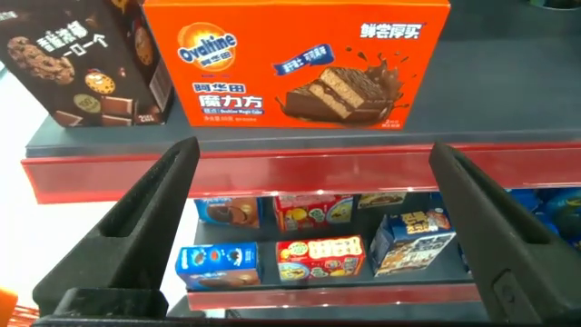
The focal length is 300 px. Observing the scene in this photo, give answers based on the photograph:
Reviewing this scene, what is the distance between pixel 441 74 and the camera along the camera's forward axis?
267mm

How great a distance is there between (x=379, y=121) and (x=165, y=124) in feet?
0.551

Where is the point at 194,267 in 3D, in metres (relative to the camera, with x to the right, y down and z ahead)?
(-0.154, 0.163, 0.473)

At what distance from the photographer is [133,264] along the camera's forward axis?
2.99 inches

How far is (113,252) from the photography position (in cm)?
7.4

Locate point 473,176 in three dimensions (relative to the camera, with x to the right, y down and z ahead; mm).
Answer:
(63, 4, 103)

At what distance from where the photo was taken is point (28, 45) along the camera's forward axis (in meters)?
0.182

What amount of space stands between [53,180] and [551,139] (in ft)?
1.259

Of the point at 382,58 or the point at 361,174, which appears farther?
the point at 361,174

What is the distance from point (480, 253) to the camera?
92 millimetres

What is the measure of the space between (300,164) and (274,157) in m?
0.021

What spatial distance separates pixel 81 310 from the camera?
0.201 ft

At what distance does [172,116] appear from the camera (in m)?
0.243

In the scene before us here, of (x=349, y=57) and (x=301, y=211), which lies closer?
(x=349, y=57)

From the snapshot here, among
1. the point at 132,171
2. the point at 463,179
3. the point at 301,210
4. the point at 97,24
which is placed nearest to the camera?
the point at 463,179

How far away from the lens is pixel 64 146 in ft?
0.737

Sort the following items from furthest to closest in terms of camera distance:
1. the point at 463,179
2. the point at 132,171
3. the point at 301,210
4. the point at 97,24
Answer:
the point at 301,210, the point at 132,171, the point at 97,24, the point at 463,179

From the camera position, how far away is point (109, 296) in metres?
0.065

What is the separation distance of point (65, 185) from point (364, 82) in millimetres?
240

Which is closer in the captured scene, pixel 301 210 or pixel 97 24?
pixel 97 24

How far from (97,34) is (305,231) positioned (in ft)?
1.575

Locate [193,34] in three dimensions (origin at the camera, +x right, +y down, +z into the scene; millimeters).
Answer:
(-58, -78, 176)
